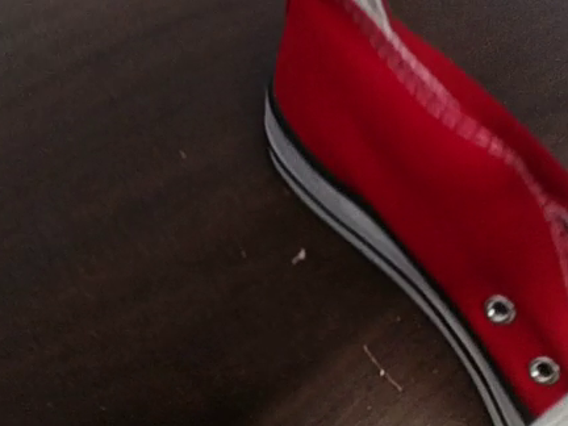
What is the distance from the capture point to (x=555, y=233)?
8.2 centimetres

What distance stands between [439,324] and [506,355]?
3.6 cm

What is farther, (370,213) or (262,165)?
(262,165)

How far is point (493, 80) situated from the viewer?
0.187 metres

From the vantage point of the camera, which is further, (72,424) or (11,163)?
(11,163)

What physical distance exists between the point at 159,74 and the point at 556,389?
0.176 meters

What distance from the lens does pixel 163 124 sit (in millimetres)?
161

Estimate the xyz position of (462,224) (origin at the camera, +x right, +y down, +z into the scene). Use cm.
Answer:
(4.0, 0.2, 9.4)

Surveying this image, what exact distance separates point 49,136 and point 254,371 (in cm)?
11.9

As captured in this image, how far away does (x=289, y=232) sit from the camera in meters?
0.145

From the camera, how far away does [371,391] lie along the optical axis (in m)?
0.124

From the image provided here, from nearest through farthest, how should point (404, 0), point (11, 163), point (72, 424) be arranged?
point (72, 424) < point (11, 163) < point (404, 0)

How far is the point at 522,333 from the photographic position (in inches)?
3.55

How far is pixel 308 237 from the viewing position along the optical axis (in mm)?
145

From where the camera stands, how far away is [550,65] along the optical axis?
7.81 inches

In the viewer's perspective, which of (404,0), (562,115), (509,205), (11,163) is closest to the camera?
(509,205)

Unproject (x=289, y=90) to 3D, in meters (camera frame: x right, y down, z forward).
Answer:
(0.002, -0.036, 0.125)

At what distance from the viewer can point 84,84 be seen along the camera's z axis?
6.65 inches

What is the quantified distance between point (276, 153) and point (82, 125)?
79mm

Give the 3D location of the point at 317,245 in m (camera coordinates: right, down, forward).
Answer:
(0.011, 0.010, 0.144)

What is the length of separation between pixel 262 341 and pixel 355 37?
8.9cm

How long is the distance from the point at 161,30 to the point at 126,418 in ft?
0.523

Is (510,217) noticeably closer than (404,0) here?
Yes
